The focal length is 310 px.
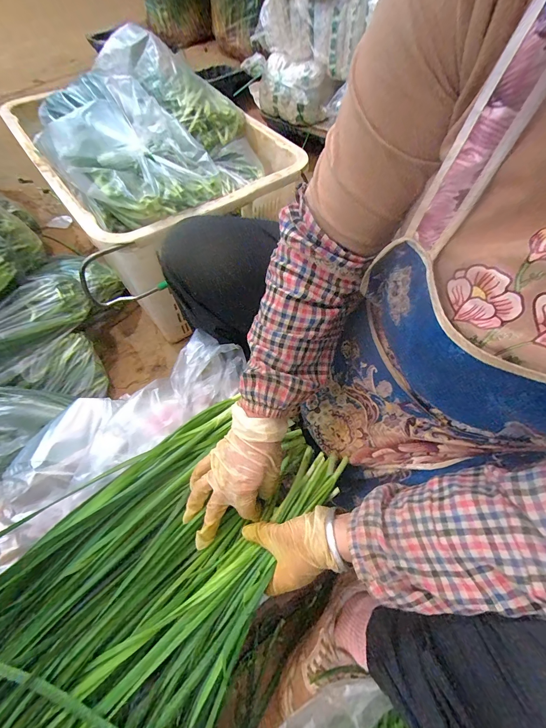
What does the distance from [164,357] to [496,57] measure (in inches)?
31.72

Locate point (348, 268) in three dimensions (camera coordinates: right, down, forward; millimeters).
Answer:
(69, -87, 286)

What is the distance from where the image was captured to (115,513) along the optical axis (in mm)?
371

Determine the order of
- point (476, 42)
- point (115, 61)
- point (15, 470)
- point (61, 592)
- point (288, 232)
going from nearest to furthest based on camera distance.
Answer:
point (476, 42) < point (288, 232) < point (61, 592) < point (15, 470) < point (115, 61)

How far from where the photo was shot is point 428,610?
25.0cm

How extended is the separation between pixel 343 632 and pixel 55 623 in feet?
1.20

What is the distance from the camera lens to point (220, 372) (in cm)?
47.9

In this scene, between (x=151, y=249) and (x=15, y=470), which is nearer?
(x=15, y=470)

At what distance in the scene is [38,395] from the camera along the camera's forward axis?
61.4 centimetres

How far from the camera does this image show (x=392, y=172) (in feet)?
0.72

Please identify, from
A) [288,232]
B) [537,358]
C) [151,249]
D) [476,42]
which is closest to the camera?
[476,42]

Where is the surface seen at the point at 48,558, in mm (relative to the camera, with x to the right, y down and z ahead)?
(-253, 219, 352)

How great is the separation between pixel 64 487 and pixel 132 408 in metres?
0.14

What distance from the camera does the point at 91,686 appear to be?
0.975 ft

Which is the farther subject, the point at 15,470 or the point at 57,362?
the point at 57,362

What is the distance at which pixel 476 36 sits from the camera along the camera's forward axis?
0.504ft

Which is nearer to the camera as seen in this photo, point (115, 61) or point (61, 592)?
point (61, 592)

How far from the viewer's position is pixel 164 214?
554 mm

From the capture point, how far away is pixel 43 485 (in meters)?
0.41

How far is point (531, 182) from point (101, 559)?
0.49 meters

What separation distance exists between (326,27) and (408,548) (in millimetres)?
1397

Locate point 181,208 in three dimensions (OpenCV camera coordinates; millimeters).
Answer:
(-164, -278, 558)

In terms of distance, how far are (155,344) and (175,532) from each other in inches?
22.78
